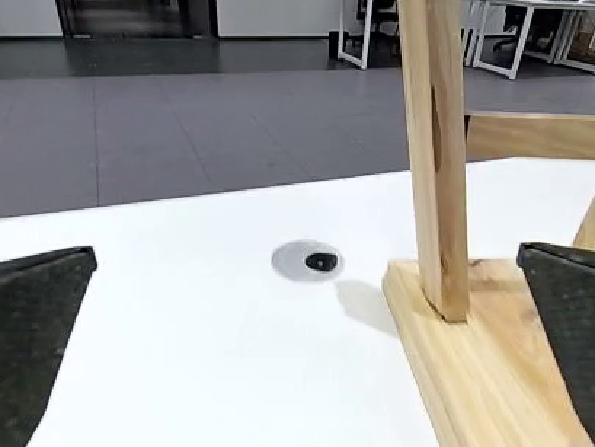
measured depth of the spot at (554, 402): 8.4 in
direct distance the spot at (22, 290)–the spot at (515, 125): 9.0 in
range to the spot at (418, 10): 8.5 in
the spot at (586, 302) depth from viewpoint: 2.8 in
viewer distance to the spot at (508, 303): 11.1 in
